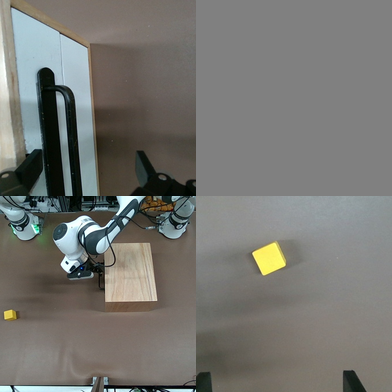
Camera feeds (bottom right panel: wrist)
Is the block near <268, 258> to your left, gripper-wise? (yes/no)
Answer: yes
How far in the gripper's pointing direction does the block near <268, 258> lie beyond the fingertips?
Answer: 0.284 metres
